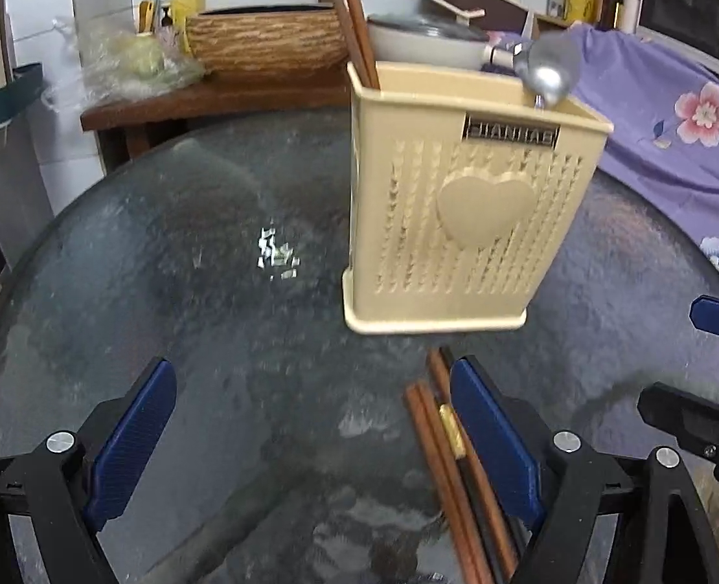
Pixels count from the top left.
Of the surface at (74, 316) and the surface at (536, 77), the more distant from the viewpoint is the surface at (74, 316).
The distance from the camera to the surface at (312, 219) is 35.2 cm.
Of the surface at (81, 118) and the surface at (392, 466), the more remote from the camera is the surface at (81, 118).
The depth of the surface at (205, 529) is 15.9 cm.
The z-distance from the camera to the surface at (29, 432) is 16.9 cm.
A straight line from the surface at (205, 529) to the surface at (312, 219) would be 26.8 cm long.
